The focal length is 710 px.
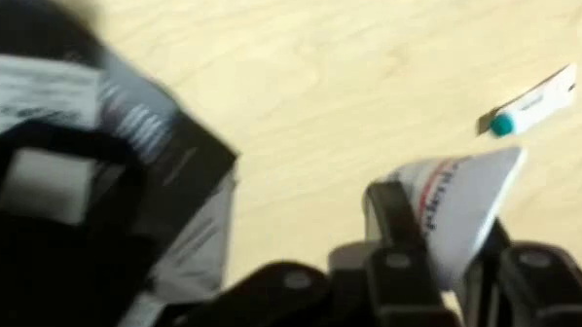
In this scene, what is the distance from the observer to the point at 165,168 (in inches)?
10.71

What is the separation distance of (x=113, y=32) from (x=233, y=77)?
5.5 cm

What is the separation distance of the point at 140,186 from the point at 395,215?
140 millimetres

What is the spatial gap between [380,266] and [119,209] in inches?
6.17

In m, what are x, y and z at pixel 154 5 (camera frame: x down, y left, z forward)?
(-0.060, 0.052, 0.271)

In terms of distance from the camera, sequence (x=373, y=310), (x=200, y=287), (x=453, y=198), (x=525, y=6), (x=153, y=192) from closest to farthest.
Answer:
1. (x=373, y=310)
2. (x=453, y=198)
3. (x=153, y=192)
4. (x=200, y=287)
5. (x=525, y=6)

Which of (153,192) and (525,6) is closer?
(153,192)

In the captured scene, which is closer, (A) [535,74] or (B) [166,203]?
(B) [166,203]

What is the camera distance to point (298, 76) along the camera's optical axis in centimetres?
31.7

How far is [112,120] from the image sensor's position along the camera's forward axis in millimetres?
263

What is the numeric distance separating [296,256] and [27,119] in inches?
6.34

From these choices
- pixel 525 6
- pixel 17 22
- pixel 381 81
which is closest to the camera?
pixel 17 22

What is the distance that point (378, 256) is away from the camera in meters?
0.128

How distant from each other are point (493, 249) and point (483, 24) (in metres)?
0.240

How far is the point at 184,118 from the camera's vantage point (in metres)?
0.271

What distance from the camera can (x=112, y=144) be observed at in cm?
26.0

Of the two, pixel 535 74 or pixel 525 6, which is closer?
pixel 525 6

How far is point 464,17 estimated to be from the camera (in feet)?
1.146

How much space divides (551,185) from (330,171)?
0.173 metres

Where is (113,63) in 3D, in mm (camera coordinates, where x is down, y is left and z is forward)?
(-36, 64, 260)

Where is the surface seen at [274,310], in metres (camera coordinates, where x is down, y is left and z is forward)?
(0.023, 0.002, 0.112)

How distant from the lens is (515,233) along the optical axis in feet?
1.476

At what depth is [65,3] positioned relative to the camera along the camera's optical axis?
0.255 m
